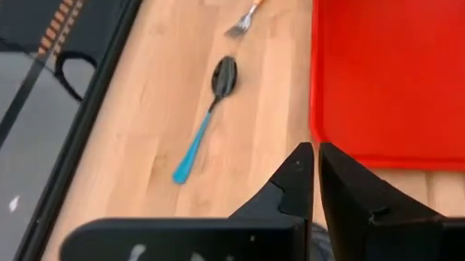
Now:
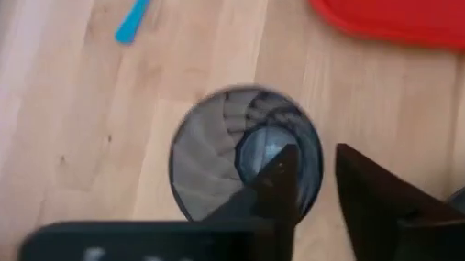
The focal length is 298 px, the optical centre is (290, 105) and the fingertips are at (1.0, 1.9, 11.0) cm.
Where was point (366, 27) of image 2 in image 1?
[358, 158]
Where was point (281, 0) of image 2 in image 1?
[294, 142]
